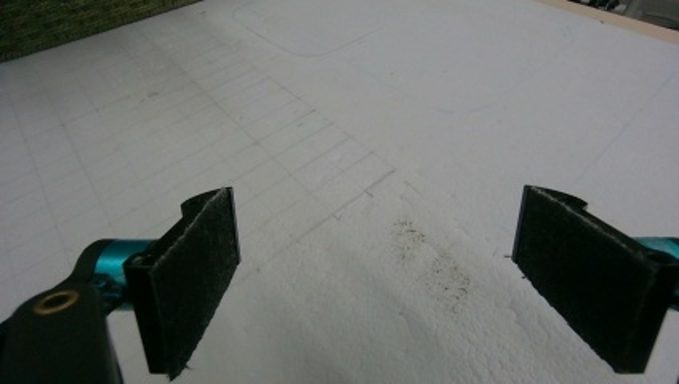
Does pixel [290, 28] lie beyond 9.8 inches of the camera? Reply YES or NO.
YES
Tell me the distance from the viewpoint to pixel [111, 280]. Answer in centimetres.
6.8 centimetres
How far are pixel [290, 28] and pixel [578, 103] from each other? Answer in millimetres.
250 millimetres
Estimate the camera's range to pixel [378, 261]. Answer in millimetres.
169 millimetres
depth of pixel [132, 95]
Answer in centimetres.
27.4 centimetres
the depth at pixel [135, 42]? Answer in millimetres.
333 millimetres
